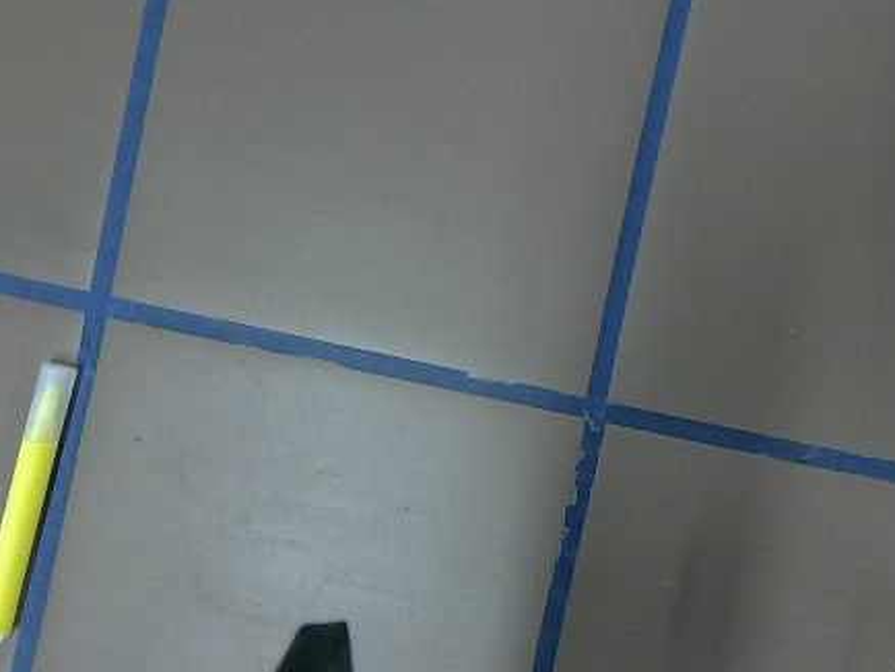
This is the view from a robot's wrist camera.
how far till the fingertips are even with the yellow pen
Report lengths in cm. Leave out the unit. 27.3
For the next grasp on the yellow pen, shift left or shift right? left
